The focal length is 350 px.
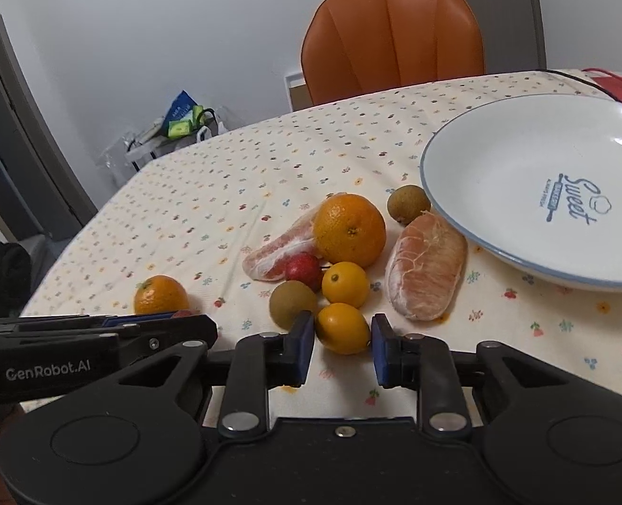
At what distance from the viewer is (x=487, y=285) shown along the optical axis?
0.17m

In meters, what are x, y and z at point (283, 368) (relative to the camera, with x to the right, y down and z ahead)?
(-0.008, 0.033, 0.097)

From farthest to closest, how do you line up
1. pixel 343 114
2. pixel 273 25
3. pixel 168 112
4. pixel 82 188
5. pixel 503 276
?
pixel 82 188, pixel 168 112, pixel 273 25, pixel 343 114, pixel 503 276

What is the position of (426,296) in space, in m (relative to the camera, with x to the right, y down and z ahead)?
(0.055, 0.022, 0.163)

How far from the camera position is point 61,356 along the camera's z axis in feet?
0.31

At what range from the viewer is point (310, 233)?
22.3 centimetres

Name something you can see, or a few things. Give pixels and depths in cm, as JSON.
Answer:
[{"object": "bowl", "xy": [453, 217], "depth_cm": 15.8}]

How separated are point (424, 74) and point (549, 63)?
1.13m

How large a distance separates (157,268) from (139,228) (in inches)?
4.50

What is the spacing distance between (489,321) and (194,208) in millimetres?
304

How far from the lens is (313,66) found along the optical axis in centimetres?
84.2

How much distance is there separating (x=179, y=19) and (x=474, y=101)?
197.3 centimetres

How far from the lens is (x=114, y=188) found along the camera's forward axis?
99.35 inches

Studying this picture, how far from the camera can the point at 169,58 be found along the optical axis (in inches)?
70.31

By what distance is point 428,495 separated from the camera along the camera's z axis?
0.132 ft

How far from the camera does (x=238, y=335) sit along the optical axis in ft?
0.67

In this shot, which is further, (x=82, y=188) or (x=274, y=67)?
(x=82, y=188)

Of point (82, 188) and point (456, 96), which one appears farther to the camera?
point (82, 188)
